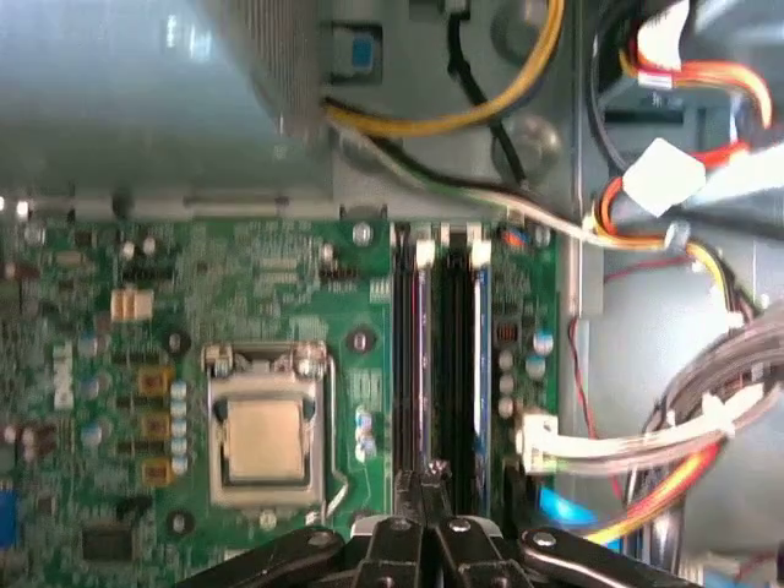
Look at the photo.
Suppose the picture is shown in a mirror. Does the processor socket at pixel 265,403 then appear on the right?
yes

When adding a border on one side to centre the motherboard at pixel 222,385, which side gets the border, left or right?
left

